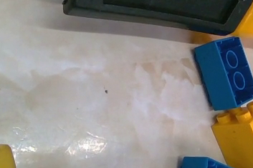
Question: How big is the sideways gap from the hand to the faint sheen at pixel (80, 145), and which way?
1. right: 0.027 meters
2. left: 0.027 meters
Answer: 2

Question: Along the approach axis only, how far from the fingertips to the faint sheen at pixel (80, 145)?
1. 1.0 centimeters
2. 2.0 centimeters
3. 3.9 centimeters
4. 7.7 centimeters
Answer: 3

